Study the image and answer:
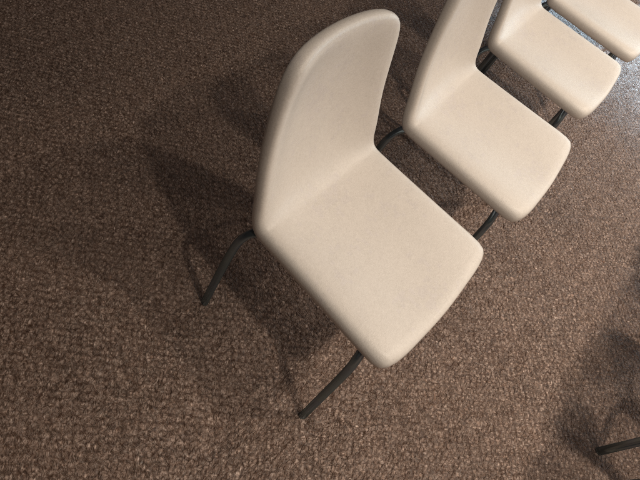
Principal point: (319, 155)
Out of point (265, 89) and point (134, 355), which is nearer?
point (134, 355)

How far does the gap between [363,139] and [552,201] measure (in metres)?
1.21

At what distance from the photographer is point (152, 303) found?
60.4 inches

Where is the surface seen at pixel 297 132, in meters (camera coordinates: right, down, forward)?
(-0.05, -0.05, 1.21)

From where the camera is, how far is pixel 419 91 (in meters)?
1.52

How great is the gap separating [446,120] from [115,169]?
1049 mm

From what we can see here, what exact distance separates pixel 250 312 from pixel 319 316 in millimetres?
213

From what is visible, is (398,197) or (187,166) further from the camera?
(187,166)

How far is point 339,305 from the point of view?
118cm

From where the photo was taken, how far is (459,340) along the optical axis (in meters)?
1.76

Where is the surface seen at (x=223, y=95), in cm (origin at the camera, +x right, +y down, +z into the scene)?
(-36, -23, 207)

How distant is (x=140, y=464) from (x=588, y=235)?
1.81 meters

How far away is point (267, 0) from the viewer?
2.48 meters

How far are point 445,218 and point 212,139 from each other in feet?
2.95

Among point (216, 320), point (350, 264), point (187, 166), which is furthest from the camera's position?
point (187, 166)

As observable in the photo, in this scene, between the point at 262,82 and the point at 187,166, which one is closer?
the point at 187,166

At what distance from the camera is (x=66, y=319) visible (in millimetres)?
1442

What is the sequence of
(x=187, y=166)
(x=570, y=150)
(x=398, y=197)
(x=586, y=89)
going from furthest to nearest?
1. (x=570, y=150)
2. (x=586, y=89)
3. (x=187, y=166)
4. (x=398, y=197)

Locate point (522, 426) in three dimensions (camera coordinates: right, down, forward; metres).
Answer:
(0.61, 0.82, 1.65)

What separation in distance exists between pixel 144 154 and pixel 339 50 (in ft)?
3.13

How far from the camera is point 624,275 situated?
2142 millimetres

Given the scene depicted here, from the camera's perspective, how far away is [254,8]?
7.94 feet

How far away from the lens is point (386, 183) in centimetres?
143
